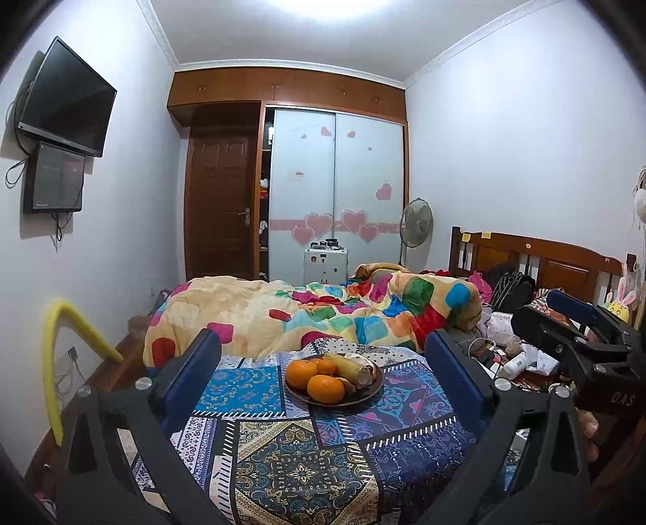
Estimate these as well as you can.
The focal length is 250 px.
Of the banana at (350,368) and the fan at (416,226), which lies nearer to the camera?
the banana

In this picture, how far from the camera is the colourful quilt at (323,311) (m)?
0.97 meters

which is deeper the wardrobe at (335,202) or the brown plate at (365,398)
the wardrobe

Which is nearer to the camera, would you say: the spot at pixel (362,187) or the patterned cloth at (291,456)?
the patterned cloth at (291,456)

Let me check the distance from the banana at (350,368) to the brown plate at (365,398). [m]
0.06 meters

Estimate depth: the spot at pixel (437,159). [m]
1.96 meters

